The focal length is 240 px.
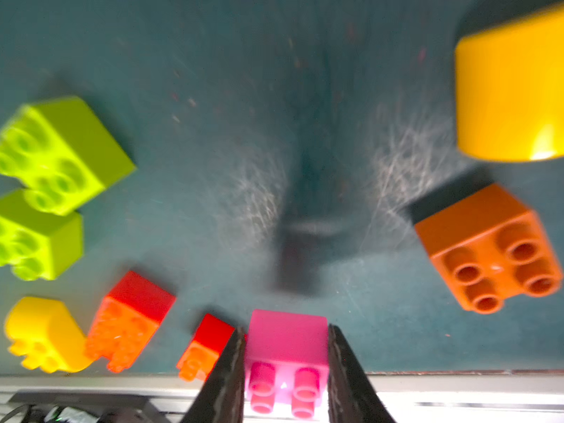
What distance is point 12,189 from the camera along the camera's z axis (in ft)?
0.409

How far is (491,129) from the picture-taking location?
0.238ft

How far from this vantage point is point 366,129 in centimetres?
8.6

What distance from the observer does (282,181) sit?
0.328 feet

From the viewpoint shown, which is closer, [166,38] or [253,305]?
[166,38]

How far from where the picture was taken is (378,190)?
0.316ft

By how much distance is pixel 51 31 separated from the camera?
0.084m

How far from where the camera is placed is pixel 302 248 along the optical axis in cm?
11.5

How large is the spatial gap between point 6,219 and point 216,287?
0.330 ft

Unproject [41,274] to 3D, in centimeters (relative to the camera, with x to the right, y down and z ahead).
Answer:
(-12.5, 3.1, 12.1)

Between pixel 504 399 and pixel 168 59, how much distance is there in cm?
24.4

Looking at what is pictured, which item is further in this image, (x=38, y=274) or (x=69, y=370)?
(x=69, y=370)

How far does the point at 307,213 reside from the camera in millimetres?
106

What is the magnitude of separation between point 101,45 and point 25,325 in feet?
0.603

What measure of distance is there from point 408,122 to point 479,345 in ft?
0.411

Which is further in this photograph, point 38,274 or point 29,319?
point 29,319

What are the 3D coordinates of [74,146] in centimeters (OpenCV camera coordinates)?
(-7.6, -2.2, 8.5)

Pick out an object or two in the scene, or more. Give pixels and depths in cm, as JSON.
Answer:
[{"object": "pink brick", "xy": [287, 352], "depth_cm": 8.6}]
